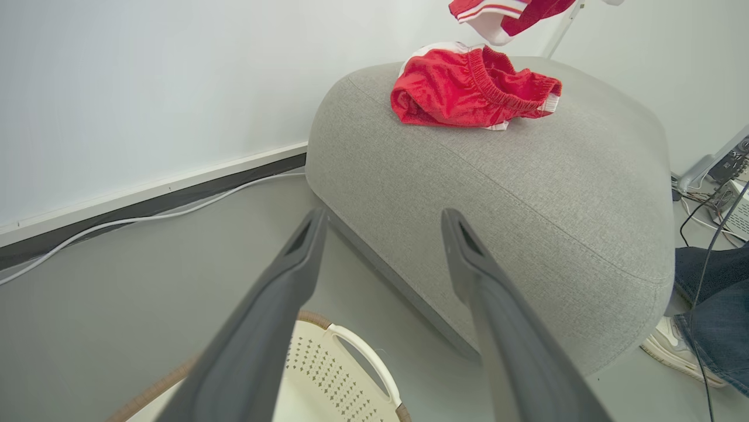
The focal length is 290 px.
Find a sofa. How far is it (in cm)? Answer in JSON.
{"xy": [527, 194], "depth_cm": 31.0}
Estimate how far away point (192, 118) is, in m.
0.44
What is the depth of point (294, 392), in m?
0.37
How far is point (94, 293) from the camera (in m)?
0.37
